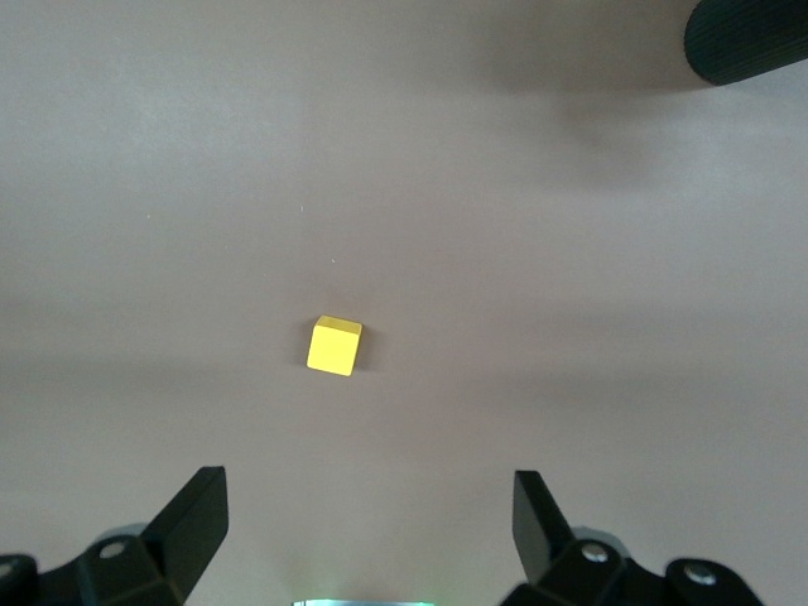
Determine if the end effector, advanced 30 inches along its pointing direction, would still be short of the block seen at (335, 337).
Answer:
no
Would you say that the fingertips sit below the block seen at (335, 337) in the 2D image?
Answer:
yes
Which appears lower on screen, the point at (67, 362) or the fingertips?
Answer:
the fingertips
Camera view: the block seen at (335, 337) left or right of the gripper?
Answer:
left
